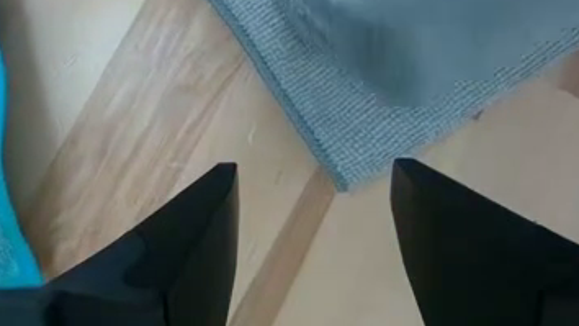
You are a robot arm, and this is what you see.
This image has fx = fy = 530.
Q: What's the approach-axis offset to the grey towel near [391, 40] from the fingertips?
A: Roughly 9 cm.
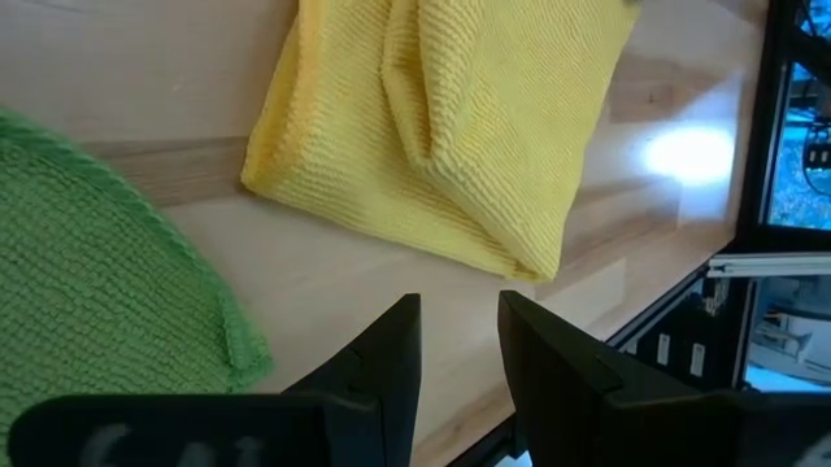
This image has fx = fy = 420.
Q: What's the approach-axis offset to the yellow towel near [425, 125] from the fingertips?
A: Roughly 2 cm.
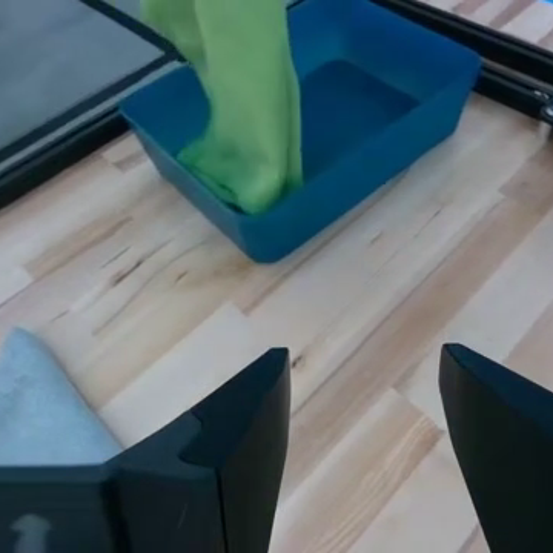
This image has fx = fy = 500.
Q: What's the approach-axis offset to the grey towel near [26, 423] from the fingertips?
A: Roughly 16 cm.
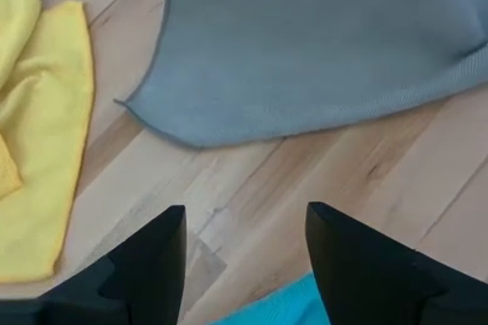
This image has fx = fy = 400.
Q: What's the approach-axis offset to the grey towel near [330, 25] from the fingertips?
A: Roughly 24 cm.
